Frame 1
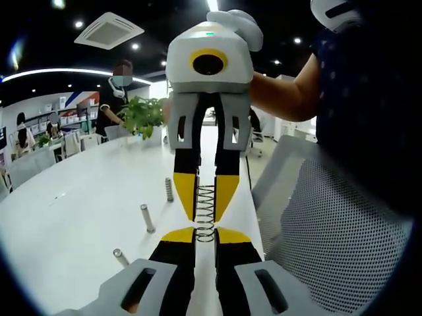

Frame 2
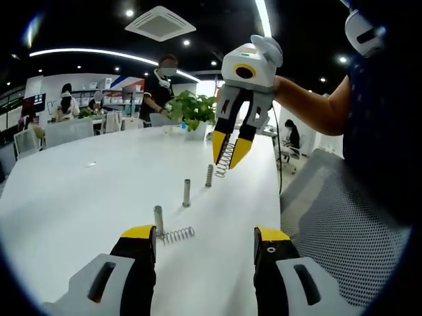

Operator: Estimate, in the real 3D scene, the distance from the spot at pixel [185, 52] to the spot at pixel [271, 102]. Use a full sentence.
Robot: From the spot at pixel [185, 52] to the spot at pixel [271, 102] it is 450.7 centimeters.
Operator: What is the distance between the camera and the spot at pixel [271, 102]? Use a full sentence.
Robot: The spot at pixel [271, 102] is at a depth of 17.8 centimeters.
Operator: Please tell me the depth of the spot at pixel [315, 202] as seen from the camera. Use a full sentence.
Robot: The spot at pixel [315, 202] appears at a camera distance of 20.9 centimeters.
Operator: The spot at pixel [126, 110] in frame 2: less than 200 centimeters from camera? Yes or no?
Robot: no
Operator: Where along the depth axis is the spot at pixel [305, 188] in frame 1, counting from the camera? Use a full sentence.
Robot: The spot at pixel [305, 188] in frame 1 has a depth from the camera of 19.2 centimeters.
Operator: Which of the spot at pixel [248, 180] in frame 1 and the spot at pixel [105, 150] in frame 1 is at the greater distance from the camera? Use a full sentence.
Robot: Of the spot at pixel [248, 180] in frame 1 and the spot at pixel [105, 150] in frame 1, the one farther from the camera is the spot at pixel [105, 150] in frame 1.
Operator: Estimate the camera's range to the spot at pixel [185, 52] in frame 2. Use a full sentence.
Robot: The spot at pixel [185, 52] in frame 2 appears at a camera distance of 318.7 centimeters.
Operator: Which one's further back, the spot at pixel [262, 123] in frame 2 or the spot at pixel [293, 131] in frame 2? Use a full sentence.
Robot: Between the spot at pixel [293, 131] in frame 2 and the spot at pixel [262, 123] in frame 2, the one that lies farther from the camera is the spot at pixel [293, 131] in frame 2.
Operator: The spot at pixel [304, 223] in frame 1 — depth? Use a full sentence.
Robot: Looking through the camera, the spot at pixel [304, 223] in frame 1 is about 15.9 centimeters away.
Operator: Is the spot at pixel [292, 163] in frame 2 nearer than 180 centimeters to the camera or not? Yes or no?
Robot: no
